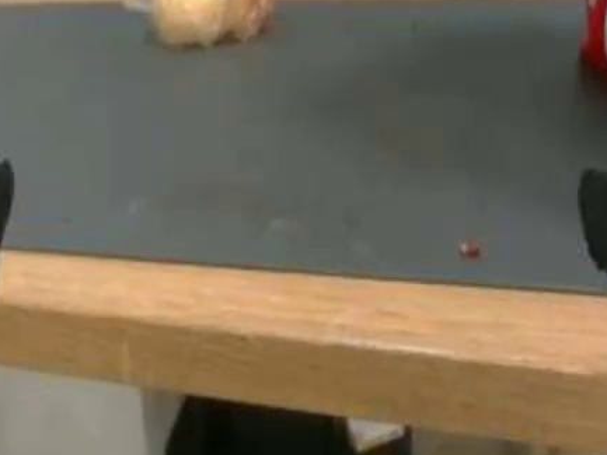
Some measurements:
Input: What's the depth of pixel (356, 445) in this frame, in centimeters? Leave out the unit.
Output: 128.2
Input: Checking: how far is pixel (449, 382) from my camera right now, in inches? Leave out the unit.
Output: 9.4
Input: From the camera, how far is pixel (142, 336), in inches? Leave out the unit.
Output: 10.0
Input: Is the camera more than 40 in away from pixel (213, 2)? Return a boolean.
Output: False
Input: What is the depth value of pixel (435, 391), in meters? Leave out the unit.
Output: 0.241
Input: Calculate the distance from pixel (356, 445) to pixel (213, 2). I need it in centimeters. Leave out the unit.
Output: 92.0
